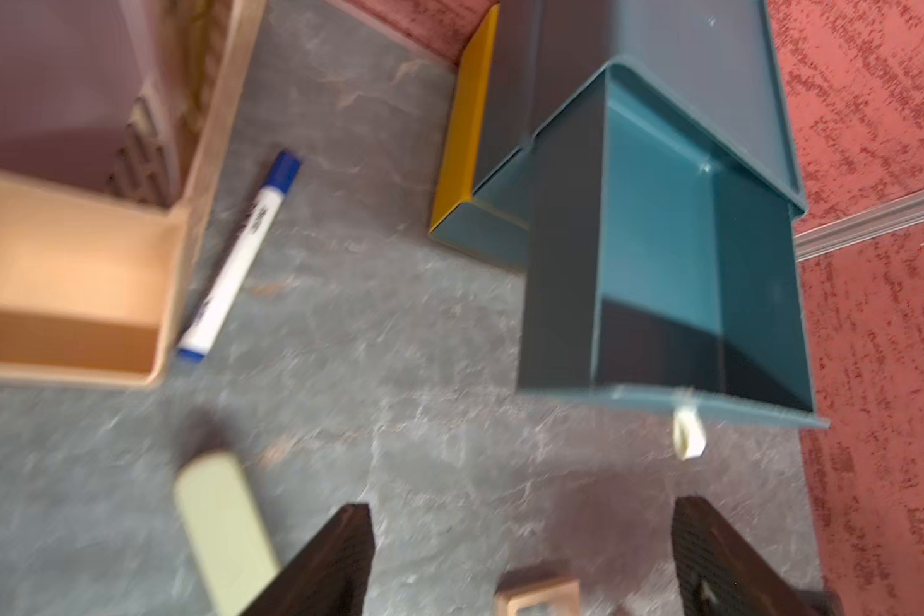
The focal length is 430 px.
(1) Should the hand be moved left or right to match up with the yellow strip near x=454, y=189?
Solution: left
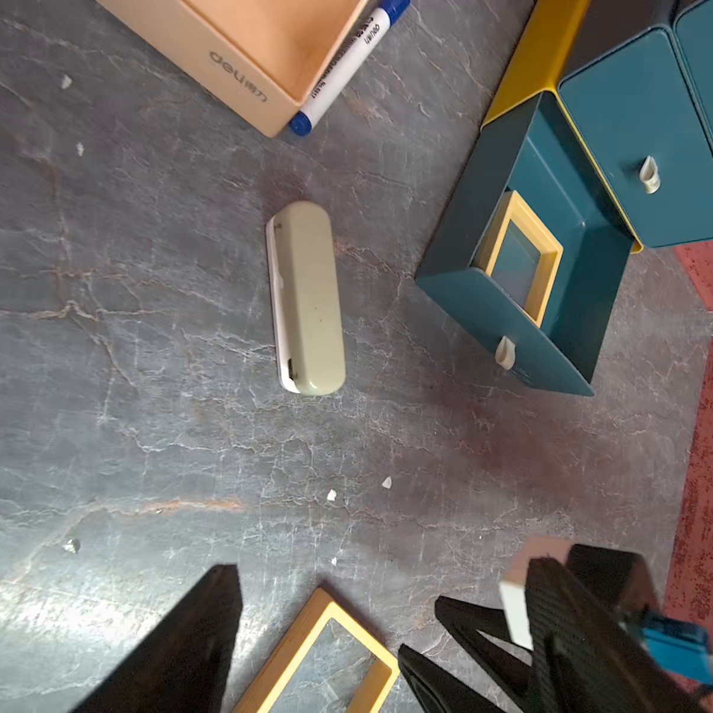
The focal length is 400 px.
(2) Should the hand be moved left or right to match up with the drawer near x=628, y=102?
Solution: right
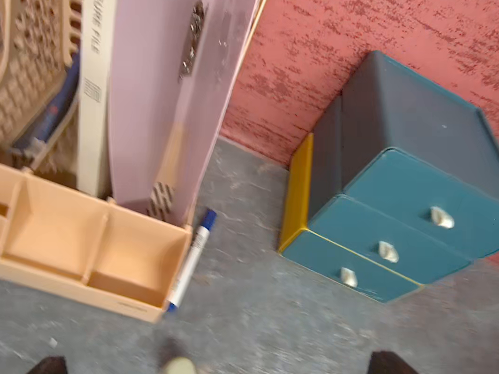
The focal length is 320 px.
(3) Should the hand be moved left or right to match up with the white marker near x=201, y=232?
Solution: left
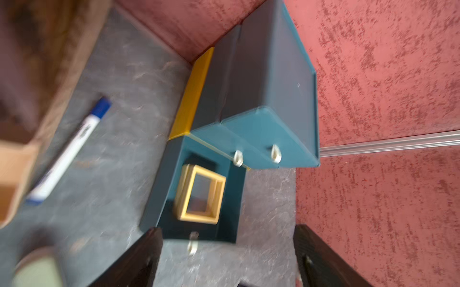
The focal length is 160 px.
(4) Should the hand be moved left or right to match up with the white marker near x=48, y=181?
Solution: left
